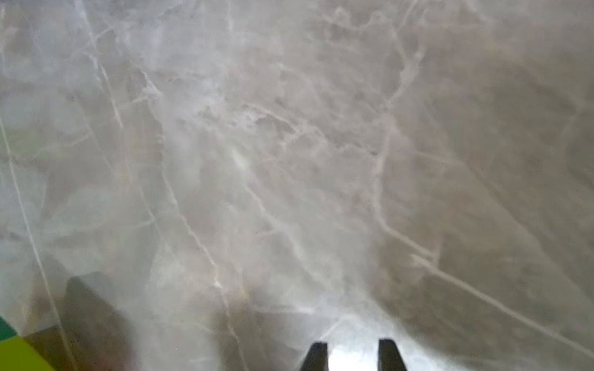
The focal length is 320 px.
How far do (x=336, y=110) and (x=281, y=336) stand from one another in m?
0.088

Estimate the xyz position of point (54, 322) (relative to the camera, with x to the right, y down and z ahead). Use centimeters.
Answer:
(-13.4, 7.1, 20.5)

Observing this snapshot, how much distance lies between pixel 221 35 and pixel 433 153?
3.99 inches

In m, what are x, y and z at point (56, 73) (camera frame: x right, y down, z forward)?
(-0.130, -0.058, 0.198)

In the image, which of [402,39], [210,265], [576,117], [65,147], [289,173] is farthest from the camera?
[65,147]

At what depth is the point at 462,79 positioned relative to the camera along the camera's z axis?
0.098 meters

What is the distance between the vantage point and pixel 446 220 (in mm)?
102

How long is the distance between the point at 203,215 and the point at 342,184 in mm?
67

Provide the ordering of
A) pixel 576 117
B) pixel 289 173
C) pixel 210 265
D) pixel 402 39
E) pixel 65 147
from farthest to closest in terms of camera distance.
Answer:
pixel 65 147, pixel 210 265, pixel 289 173, pixel 402 39, pixel 576 117

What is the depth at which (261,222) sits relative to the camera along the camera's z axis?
0.451ft

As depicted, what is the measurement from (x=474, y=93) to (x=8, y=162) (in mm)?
261

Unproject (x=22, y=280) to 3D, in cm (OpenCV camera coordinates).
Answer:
(-16.0, 5.3, 21.9)

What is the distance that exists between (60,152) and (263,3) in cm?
14.2

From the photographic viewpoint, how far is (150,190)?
16.7 centimetres

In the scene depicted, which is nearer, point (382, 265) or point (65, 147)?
point (382, 265)

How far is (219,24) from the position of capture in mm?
144

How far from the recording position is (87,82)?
0.610 feet

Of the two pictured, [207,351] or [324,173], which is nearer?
[324,173]

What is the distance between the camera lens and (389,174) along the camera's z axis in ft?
0.364

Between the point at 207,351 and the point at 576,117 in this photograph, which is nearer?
the point at 576,117

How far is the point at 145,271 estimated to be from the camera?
0.558ft

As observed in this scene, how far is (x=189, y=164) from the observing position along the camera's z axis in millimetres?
155

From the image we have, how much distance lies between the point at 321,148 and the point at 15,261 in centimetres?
20.9
